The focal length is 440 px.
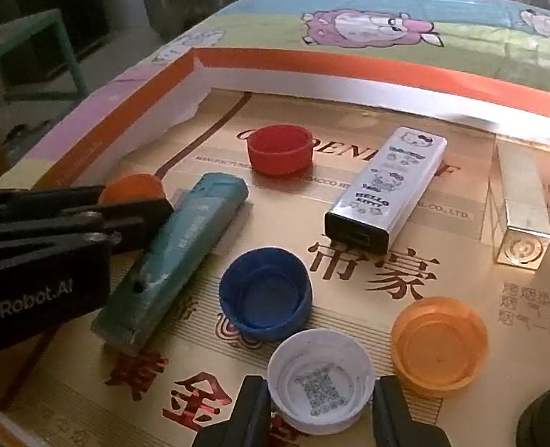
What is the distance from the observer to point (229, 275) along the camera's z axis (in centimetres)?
14.6

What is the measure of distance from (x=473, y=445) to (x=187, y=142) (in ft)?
0.643

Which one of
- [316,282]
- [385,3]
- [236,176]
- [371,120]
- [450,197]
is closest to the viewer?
[316,282]

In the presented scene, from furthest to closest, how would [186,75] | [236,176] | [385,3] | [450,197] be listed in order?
[385,3] > [186,75] > [236,176] > [450,197]

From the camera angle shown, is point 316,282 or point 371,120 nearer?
point 316,282

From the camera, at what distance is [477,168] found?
188 millimetres

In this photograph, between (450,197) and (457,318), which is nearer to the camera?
(457,318)

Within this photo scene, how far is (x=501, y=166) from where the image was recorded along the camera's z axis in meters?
0.162

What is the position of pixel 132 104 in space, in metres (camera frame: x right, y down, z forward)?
(-0.079, -0.066, 0.228)

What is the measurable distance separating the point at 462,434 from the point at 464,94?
0.543ft

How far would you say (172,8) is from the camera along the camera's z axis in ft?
6.126

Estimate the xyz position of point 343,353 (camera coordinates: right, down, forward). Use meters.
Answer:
(0.020, 0.038, 0.124)

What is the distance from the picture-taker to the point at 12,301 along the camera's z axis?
76mm

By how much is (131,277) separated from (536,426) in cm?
14.2

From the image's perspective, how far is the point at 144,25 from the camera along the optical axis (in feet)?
8.110

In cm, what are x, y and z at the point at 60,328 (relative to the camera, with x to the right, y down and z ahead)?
(-8.8, 4.0, 16.0)

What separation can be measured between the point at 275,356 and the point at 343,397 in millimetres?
24

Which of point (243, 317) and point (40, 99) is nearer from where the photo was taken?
point (243, 317)

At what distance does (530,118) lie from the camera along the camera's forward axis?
19.1 centimetres

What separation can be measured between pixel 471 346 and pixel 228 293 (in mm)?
79

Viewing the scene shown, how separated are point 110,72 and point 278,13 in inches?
76.21

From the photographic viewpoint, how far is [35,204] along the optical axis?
15.7cm

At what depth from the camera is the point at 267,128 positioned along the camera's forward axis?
0.682 ft
